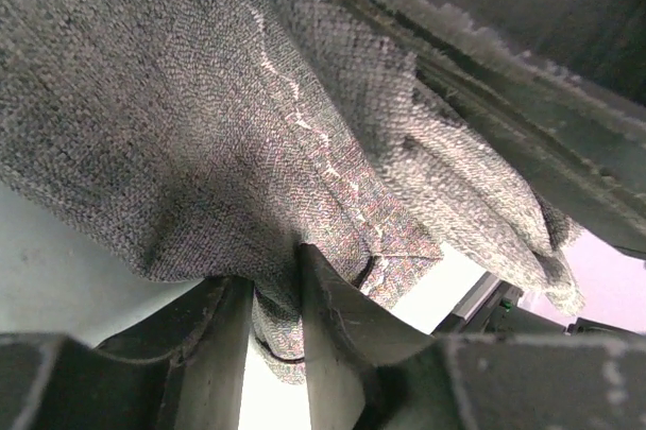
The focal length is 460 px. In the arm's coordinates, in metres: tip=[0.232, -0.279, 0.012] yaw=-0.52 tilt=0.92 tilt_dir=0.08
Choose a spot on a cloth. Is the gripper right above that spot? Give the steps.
Cloth: at (146, 74)
Where the gripper would land: (267, 252)
Offset right in the picture ≈ -0.036 m
Offset up in the picture ≈ 0.061 m
Picture right, in the arm's axes = (cos(yaw), sin(yaw)) = (cos(-0.52), sin(-0.52)) = (0.868, -0.497)
Picture up, in the arm's axes = (-sin(yaw), cos(yaw)) = (0.497, 0.868)
Move = offset right × picture right + offset up × picture up = -0.036 × (0.868, -0.497) + 0.061 × (0.497, 0.868) = (-0.001, 0.071) m
Target = tip + move = (0.232, -0.279) + (-0.001, 0.071) = (0.231, -0.208) m
Distance to move = √((-0.001)² + 0.071²) = 0.071 m
Lined up (within 0.02 m)? 0.071 ≥ 0.02, so no
